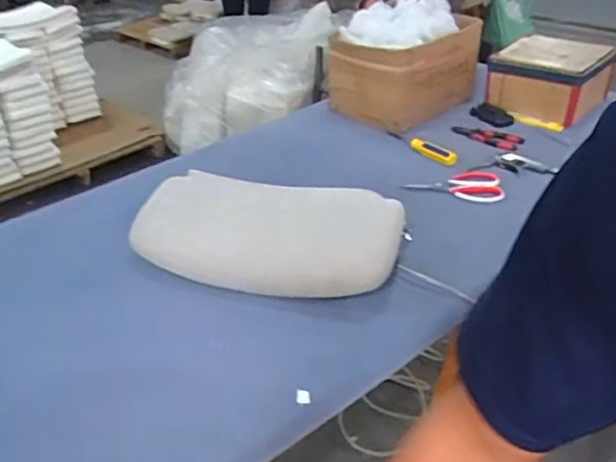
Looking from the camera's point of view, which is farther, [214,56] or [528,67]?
[214,56]

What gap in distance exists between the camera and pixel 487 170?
1109 mm

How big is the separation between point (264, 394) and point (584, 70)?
0.998 meters

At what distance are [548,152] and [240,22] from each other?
1.998m

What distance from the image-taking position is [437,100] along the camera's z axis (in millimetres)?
1320

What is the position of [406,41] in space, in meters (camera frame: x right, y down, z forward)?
(0.215, -0.417, 1.224)

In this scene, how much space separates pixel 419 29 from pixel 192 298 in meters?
0.812

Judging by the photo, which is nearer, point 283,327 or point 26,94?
point 283,327

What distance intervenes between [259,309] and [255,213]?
17.5 cm

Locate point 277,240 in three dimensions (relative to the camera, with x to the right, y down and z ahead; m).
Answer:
(-0.051, 0.016, 0.888)

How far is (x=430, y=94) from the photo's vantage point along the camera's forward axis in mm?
1294

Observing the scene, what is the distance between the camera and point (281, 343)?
0.768 m

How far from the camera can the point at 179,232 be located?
2.949 feet

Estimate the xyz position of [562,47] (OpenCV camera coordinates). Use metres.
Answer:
(0.591, -0.428, 1.319)

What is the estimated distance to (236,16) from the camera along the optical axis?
273.1cm

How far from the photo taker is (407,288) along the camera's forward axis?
832 millimetres

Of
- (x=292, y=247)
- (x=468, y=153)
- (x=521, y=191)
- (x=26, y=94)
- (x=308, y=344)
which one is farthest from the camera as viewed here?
(x=26, y=94)

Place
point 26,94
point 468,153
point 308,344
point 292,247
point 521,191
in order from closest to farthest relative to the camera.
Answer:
point 308,344, point 292,247, point 521,191, point 468,153, point 26,94

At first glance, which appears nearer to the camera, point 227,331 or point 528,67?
point 227,331

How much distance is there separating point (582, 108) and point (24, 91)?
7.274ft

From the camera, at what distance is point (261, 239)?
88.1cm

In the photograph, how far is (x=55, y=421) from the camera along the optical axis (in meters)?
0.661

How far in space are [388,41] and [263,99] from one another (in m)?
1.217
